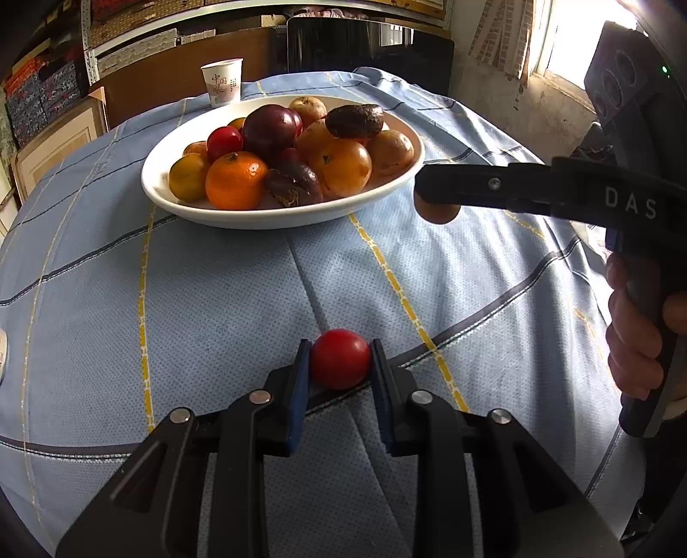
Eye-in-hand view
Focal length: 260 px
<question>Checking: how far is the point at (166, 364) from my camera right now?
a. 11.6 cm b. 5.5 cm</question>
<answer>a. 11.6 cm</answer>
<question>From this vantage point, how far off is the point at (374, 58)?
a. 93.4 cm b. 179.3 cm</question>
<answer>a. 93.4 cm</answer>
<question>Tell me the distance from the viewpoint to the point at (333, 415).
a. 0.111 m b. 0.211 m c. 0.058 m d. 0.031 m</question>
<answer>a. 0.111 m</answer>
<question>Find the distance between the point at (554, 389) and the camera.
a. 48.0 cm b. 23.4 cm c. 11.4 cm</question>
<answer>c. 11.4 cm</answer>
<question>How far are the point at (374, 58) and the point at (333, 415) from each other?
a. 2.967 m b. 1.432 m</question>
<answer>b. 1.432 m</answer>
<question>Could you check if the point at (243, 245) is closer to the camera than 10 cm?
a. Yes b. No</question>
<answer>b. No</answer>
